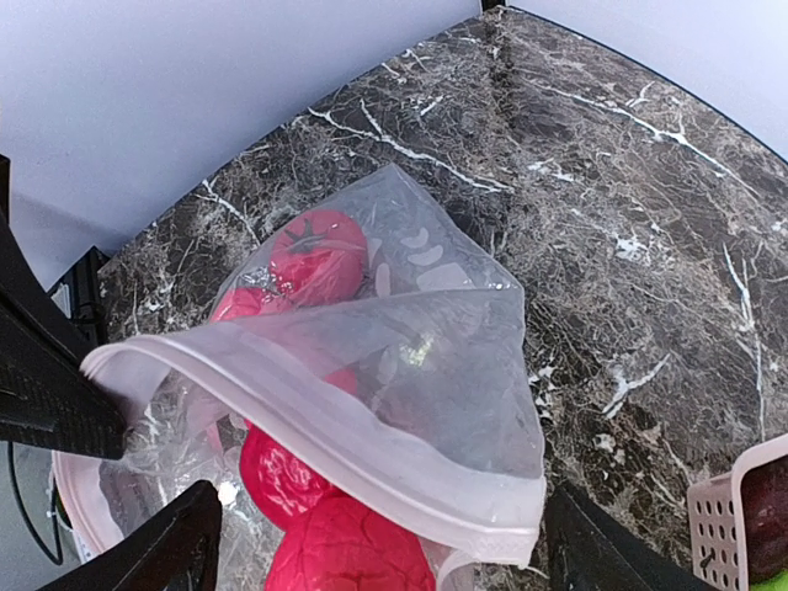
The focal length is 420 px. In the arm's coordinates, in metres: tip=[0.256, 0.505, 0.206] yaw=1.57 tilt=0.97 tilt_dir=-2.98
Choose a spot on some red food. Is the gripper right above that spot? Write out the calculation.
Red food: at (340, 547)
Spot straight below the gripper: (453, 508)
Offset right in the picture ≈ -0.026 m
Offset up in the picture ≈ -0.014 m
Picture right, in the arm's axes = (cos(yaw), sin(yaw)) = (cos(1.57), sin(1.57)) = (0.001, 1.000)
Picture up, in the arm's axes = (-sin(yaw), cos(yaw)) = (-1.000, 0.001)
Move = offset right × picture right + offset up × picture up = -0.026 × (0.001, 1.000) + (-0.014) × (-1.000, 0.001) = (0.014, -0.026) m
New position = tip + move = (0.256, 0.505) + (0.014, -0.026) = (0.270, 0.479) m
Length of the move = √(0.014² + (-0.026)²) = 0.030 m
Lined up (within 0.02 m)? 0.030 ≥ 0.02, so no
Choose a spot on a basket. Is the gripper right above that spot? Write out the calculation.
Basket: at (715, 511)
Spot straight below the gripper: (453, 508)
Offset right in the picture ≈ 0.159 m
Offset up in the picture ≈ -0.027 m
Picture right, in the arm's axes = (cos(yaw), sin(yaw)) = (cos(1.57), sin(1.57)) = (0.001, 1.000)
Picture up, in the arm's axes = (-sin(yaw), cos(yaw)) = (-1.000, 0.001)
Move = offset right × picture right + offset up × picture up = 0.159 × (0.001, 1.000) + (-0.027) × (-1.000, 0.001) = (0.027, 0.159) m
New position = tip + move = (0.256, 0.505) + (0.027, 0.159) = (0.283, 0.664) m
Length of the move = √(0.027² + 0.159²) = 0.161 m
Lined up (within 0.02 m)? 0.161 ≥ 0.02, so no
